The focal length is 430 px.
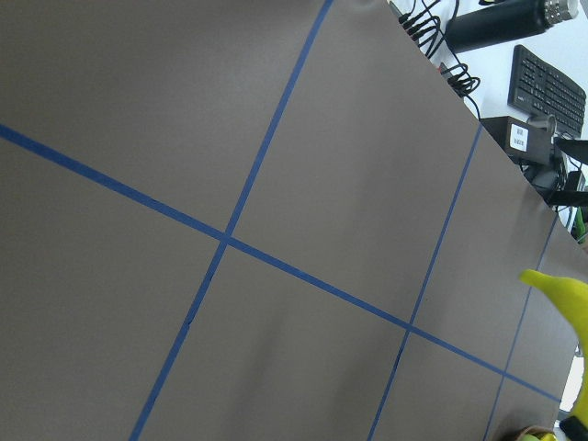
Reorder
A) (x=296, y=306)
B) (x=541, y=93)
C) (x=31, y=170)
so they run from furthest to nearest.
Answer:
(x=541, y=93) → (x=296, y=306) → (x=31, y=170)

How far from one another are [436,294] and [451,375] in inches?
7.18

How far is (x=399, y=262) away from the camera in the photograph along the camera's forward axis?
0.688 meters

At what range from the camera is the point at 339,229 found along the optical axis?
60.1cm

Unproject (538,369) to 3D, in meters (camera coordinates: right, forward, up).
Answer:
(0.618, 1.073, -0.373)

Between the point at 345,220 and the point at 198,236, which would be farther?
the point at 345,220

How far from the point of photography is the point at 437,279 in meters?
0.760

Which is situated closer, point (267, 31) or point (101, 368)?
point (101, 368)

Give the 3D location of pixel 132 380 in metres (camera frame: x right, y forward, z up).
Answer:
(-0.168, 0.443, -0.165)

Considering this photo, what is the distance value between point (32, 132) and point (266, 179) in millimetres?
246

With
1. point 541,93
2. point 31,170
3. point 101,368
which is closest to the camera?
point 31,170

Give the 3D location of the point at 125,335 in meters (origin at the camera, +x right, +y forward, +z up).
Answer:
(-0.172, 0.434, -0.116)

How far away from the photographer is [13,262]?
369 mm

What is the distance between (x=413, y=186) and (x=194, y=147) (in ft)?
1.250

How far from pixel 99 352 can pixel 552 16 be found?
2.831 feet

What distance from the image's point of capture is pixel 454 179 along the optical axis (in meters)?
0.759

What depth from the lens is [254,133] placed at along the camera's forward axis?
1.644ft

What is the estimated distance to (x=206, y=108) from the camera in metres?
0.461

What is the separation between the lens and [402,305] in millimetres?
707

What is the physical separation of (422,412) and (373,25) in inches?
25.87

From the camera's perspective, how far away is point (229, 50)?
47.1cm

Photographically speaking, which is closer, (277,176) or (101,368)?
(101,368)

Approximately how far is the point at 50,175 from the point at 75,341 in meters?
0.158
